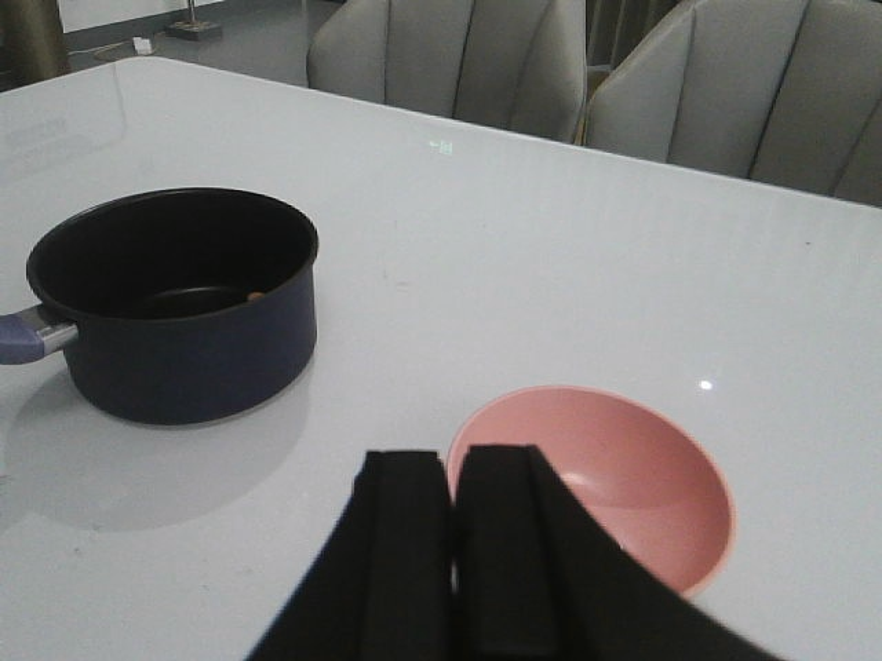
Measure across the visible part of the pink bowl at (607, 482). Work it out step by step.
Actual span ≈ 13.2 cm
Edges: (471, 418), (732, 529)
Apparent span = √((732 − 471)² + (529 − 418)²) = 284 px
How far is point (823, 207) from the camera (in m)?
0.742
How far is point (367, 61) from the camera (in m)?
1.176
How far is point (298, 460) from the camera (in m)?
0.401
